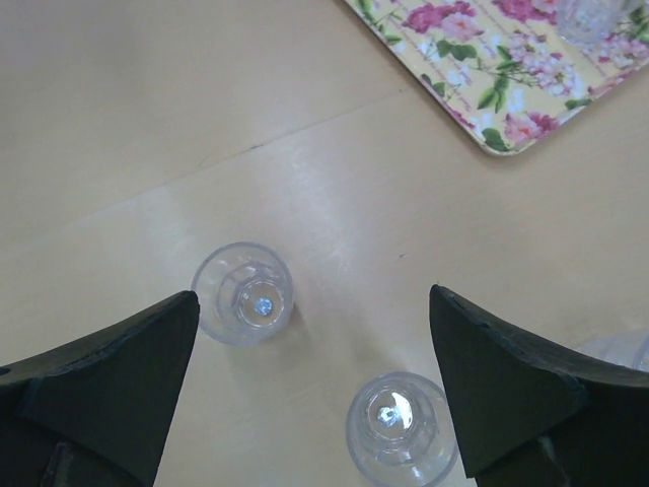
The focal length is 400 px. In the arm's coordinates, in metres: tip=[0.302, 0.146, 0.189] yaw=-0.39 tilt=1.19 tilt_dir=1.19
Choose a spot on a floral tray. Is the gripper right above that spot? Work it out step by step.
Floral tray: pixel (492, 60)
Where the gripper would land: (324, 338)
Error right in the image ≈ 0.153 m
Error up in the image ≈ 0.241 m
Image right, in the arm's axes = (cos(yaw), sin(yaw)) = (cos(-0.39), sin(-0.39)) = (0.925, -0.380)
Image up, in the arm's axes = (-sin(yaw), cos(yaw)) = (0.380, 0.925)
Move = error right · image right + error up · image up = 0.153 · (0.925, -0.380) + 0.241 · (0.380, 0.925) = (0.233, 0.165) m
Target = tip + move = (0.302, 0.146) + (0.233, 0.165) = (0.535, 0.311) m
Distance to move = √(0.233² + 0.165²) = 0.286 m
Lined up (within 0.02 m)? 0.286 ≥ 0.02, so no
